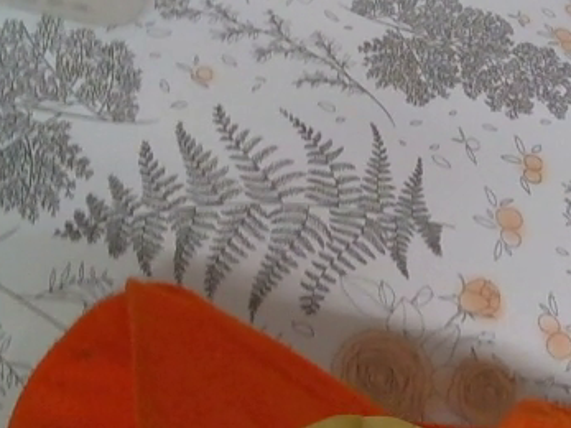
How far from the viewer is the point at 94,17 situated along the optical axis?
0.979 feet

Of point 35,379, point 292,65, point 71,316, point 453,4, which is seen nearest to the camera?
point 35,379

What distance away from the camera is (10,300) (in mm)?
244

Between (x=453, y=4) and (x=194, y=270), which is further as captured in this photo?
(x=453, y=4)

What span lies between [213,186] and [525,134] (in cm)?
15.8

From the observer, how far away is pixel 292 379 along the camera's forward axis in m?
0.224

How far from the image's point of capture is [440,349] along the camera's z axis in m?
0.254

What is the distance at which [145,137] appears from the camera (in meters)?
0.284

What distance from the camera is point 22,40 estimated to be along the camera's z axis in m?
0.300

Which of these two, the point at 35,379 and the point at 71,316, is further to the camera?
the point at 71,316

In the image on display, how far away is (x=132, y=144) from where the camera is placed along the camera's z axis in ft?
0.924

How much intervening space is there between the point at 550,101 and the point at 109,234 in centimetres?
22.8

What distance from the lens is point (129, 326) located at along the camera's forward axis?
233 mm

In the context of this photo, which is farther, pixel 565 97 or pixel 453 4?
pixel 453 4

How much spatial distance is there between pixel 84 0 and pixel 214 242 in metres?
0.119

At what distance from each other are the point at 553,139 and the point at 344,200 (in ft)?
0.388

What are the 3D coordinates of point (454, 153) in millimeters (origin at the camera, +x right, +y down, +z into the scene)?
(81, -29, 301)

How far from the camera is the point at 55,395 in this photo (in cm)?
22.1

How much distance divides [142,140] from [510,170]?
0.561 feet

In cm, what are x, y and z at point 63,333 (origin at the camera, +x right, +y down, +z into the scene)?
(-8.0, 4.3, 24.0)

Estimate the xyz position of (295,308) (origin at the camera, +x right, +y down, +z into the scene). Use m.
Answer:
(0.004, 0.037, 0.255)

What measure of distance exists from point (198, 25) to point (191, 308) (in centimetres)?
15.2

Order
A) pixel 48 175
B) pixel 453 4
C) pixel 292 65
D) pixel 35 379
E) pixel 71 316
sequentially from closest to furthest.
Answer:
1. pixel 35 379
2. pixel 71 316
3. pixel 48 175
4. pixel 292 65
5. pixel 453 4
